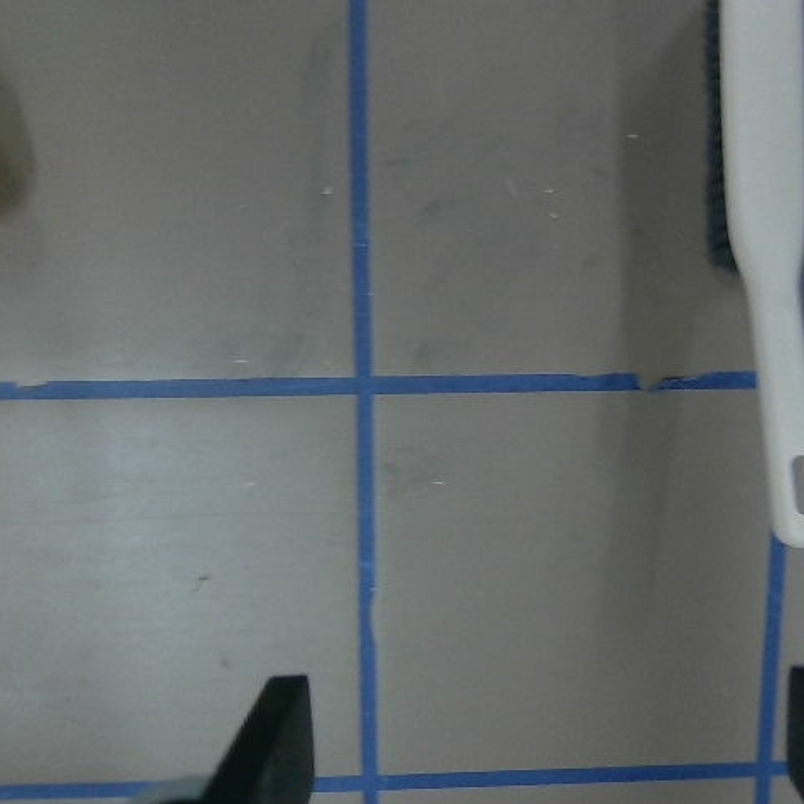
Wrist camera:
[INFO] L/R of the handle w.r.t. gripper: right
[INFO] fingers to the handle forward along the tool axis: 21.6 centimeters
[INFO] Camera frame vertical offset sign from the gripper axis for the handle: up
